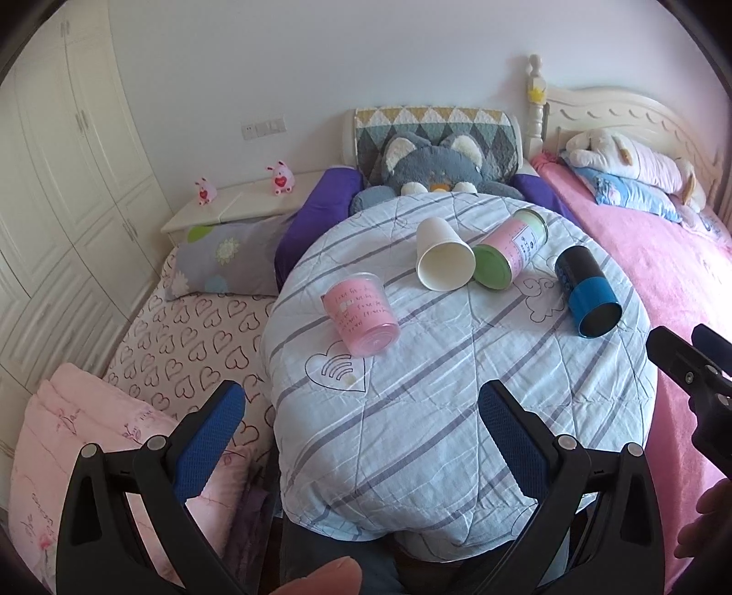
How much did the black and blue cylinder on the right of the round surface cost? The photo doesn't show a price, so I can't tell what it cost.
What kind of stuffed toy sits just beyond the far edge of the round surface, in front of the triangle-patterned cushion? A grey plush animal with large ears
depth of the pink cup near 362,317 About 26.7 centimeters from the camera.
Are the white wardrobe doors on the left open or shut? Shut
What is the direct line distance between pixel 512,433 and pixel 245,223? Approximately 130.1 centimeters.
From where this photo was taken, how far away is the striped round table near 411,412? About 24.7 centimeters.
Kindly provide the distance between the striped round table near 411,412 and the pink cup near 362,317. Somewhere around 10.1 centimeters.
